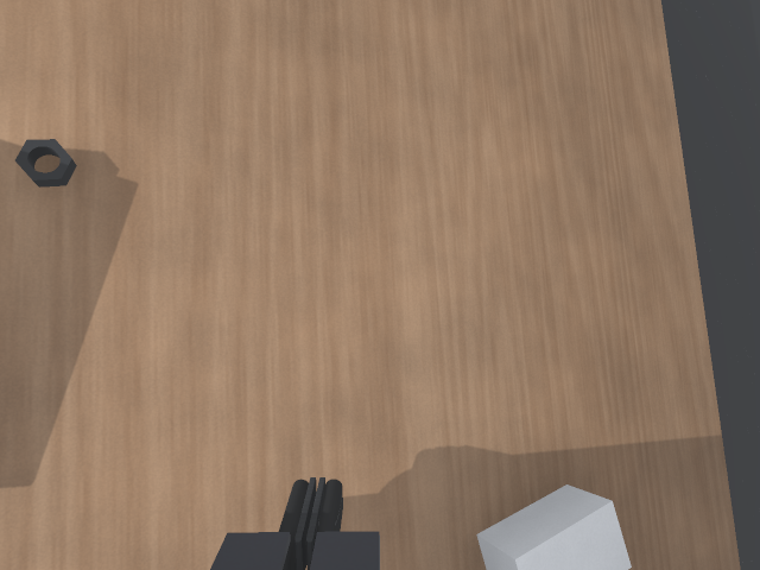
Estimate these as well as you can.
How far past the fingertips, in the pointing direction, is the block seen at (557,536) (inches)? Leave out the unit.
1.1
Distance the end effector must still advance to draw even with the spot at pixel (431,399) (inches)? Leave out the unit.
2.0
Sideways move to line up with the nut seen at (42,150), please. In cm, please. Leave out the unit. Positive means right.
-8.7
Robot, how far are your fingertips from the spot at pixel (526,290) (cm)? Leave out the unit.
12.8
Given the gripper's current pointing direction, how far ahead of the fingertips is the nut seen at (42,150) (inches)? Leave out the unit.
0.9
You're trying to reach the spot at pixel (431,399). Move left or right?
right
